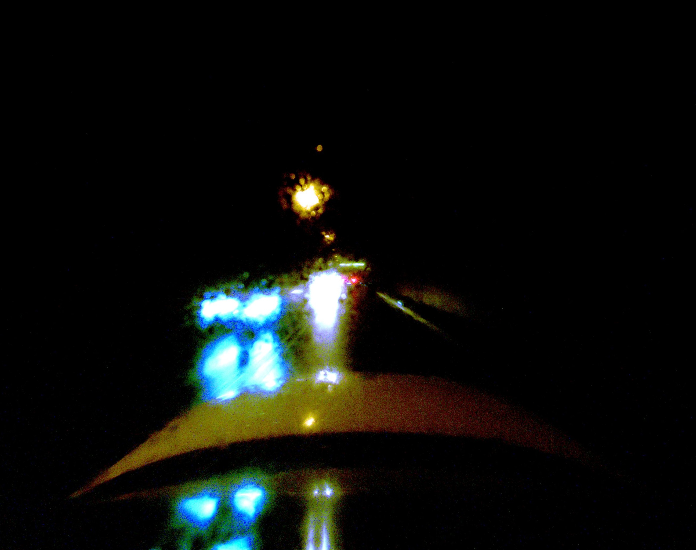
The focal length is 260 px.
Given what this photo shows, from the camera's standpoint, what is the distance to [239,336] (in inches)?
367

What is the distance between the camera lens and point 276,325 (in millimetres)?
9796

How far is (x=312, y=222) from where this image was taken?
1741 cm

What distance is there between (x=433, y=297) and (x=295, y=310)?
5812 mm

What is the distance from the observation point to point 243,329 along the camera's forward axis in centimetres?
951

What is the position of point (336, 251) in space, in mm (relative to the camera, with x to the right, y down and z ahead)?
(-4817, -6454, 76715)

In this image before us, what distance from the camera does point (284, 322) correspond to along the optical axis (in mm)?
9942

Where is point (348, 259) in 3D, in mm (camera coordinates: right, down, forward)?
(-1394, -4125, 77059)

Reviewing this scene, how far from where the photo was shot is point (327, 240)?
24.4 metres

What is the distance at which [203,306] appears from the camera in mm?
11538

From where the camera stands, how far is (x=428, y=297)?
40.1 ft

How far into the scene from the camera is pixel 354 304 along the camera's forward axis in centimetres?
7701

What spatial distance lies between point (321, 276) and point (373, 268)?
43.0 meters

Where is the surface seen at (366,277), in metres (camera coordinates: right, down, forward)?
(3.91, 1.01, 77.14)

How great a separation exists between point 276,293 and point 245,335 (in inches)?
72.8

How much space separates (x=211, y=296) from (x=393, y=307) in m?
8.63
